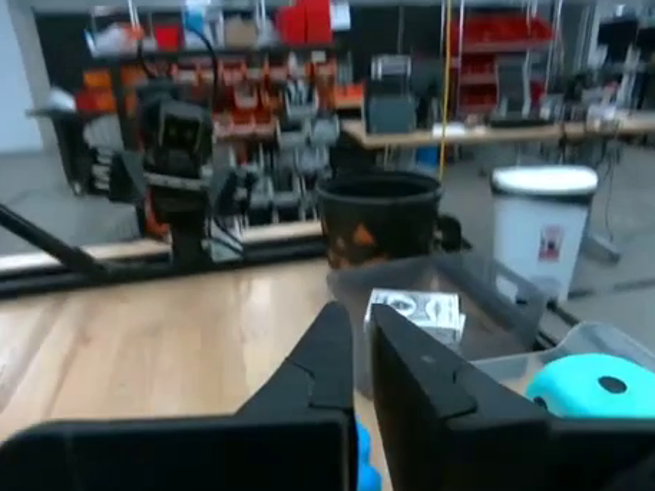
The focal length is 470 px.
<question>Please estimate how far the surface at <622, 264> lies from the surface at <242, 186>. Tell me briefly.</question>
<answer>2.62 m</answer>
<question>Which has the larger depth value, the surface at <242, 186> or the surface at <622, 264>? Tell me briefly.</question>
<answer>The surface at <622, 264> is more distant.</answer>
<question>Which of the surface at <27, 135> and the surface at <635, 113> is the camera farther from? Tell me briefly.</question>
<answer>My answer is the surface at <27, 135>.</answer>
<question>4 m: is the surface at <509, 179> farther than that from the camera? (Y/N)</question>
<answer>N</answer>
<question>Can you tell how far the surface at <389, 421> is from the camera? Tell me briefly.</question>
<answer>Looks like 0.09 m.</answer>
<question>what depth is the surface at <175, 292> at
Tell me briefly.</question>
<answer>Close to 0.67 m.</answer>
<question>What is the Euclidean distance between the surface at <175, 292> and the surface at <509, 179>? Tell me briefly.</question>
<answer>~1.76 m</answer>
